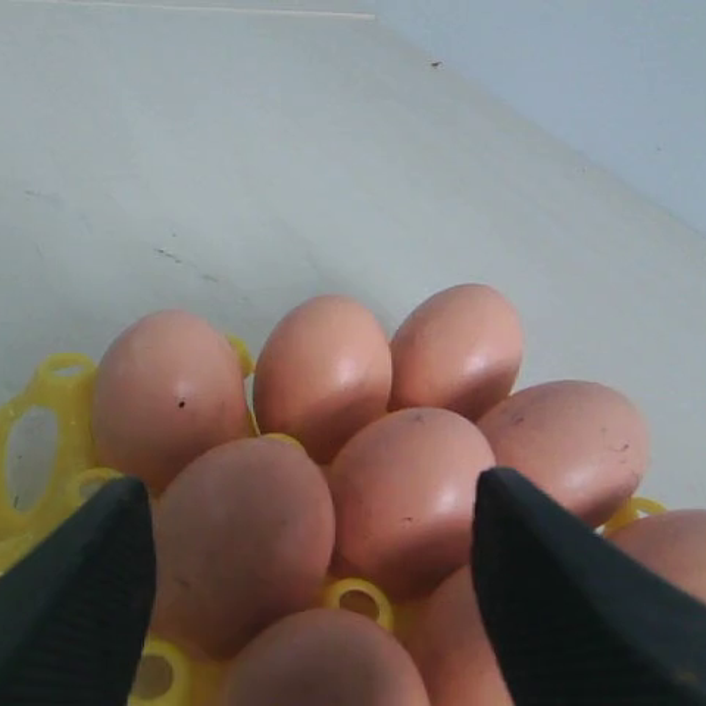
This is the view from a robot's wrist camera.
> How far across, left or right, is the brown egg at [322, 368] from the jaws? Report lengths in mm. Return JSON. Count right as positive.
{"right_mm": 5}
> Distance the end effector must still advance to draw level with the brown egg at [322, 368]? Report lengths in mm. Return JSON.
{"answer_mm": 88}
